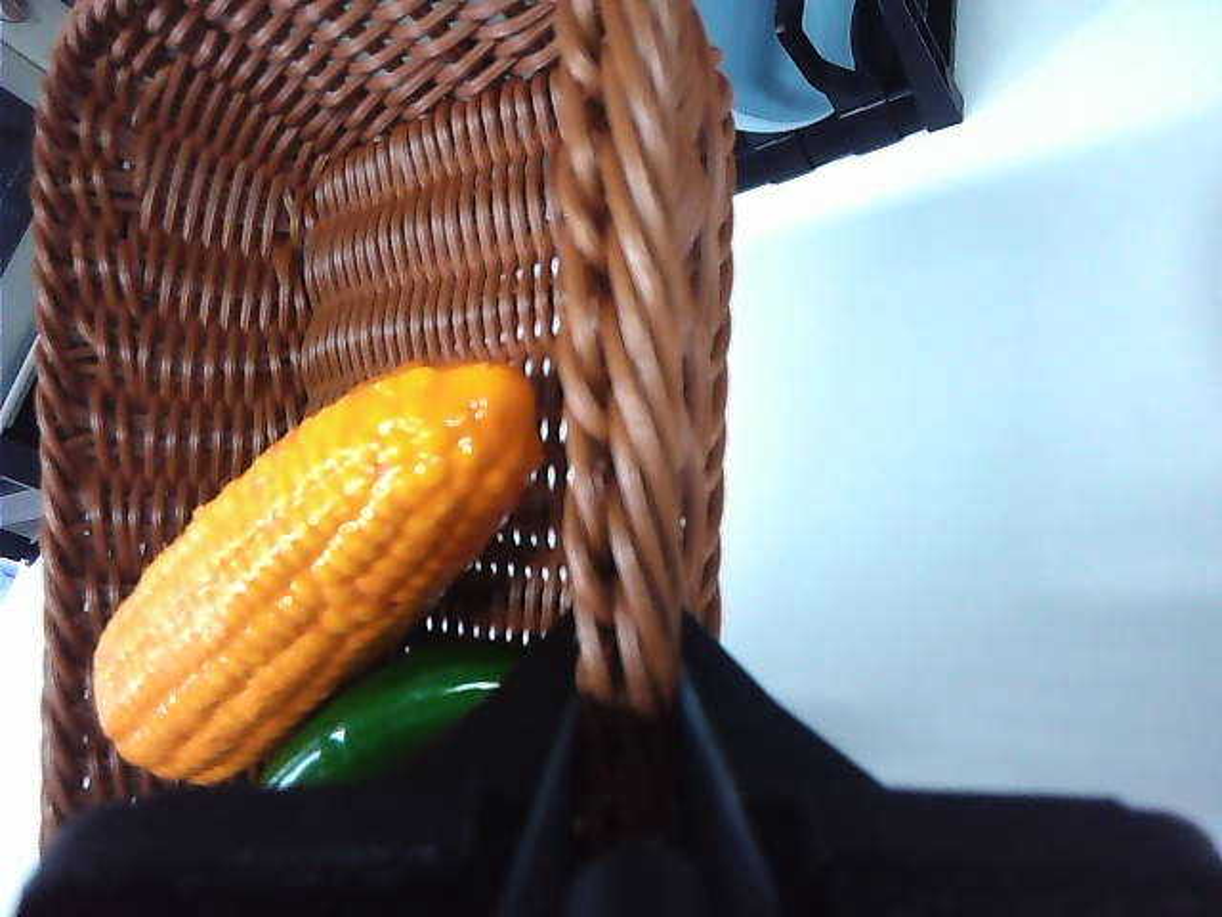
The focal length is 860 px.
I need the width of the orange corn.
4.4 cm
What's your best estimate of how long the orange corn is?
11.3 cm
Please tell me the depth of the dark green cucumber as seen from the camera.
16.2 cm
